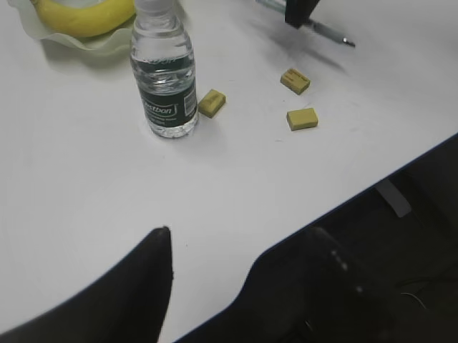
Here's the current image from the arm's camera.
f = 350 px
Along the approach axis, how far is the bottle ahead of the jaws? In inches, please.
8.2 inches
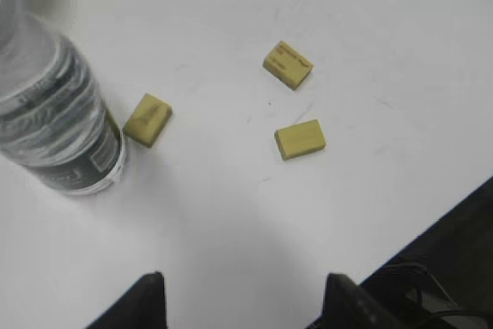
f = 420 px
Along the approach axis, how far is the yellow eraser at [284, 63] ahead of the jaws? In inches, please.
8.6 inches
